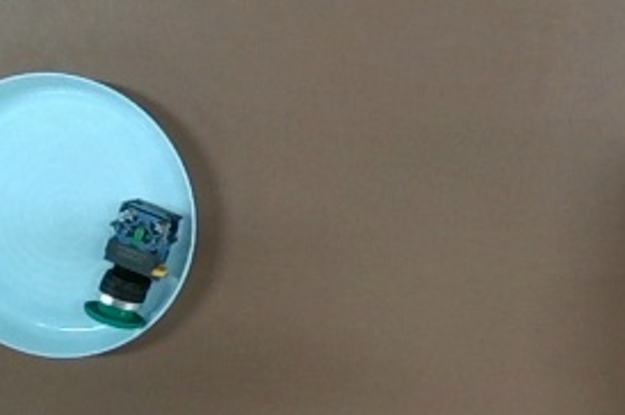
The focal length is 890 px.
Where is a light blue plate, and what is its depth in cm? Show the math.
Pixel: (30, 165)
Edge pixels: (54, 74), (54, 356)
Size in pixels = 356 - 74 = 282 px
Actual size: about 18.4 cm
Depth = focal length * actual size / size in pixels = 890 * 18.4 / 282 = 58.1 cm
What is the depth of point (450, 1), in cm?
55.6
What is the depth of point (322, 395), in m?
0.596
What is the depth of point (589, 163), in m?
0.568
